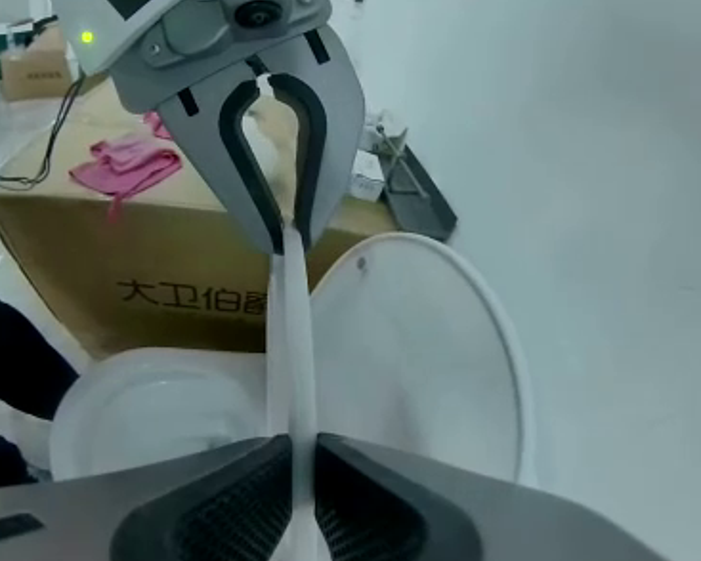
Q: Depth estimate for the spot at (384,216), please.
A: about 533 millimeters
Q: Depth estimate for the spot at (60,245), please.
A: about 346 millimeters
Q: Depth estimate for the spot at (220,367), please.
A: about 505 millimeters
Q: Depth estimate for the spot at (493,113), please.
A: about 460 millimeters
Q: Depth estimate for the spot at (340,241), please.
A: about 488 millimeters
